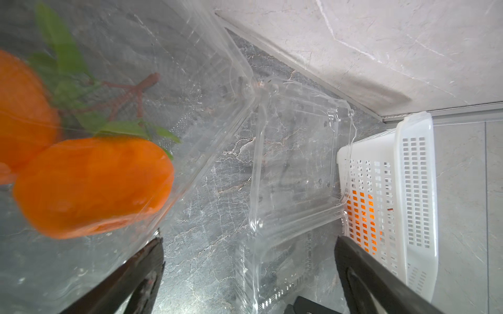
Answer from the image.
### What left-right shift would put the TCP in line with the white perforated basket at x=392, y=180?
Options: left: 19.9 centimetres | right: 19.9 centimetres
right: 19.9 centimetres

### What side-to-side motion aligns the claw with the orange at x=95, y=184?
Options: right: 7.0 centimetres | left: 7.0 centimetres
left: 7.0 centimetres

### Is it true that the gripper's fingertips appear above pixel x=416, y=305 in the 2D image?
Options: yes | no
yes

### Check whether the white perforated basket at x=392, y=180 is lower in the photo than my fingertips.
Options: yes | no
no

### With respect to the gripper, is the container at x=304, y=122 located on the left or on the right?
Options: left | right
right

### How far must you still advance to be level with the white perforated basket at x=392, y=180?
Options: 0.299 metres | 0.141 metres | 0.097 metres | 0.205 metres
0.141 metres

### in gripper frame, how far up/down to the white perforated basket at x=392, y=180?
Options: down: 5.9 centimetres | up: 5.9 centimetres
down: 5.9 centimetres

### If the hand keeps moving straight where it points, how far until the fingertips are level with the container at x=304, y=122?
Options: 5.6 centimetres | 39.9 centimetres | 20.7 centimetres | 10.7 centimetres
20.7 centimetres

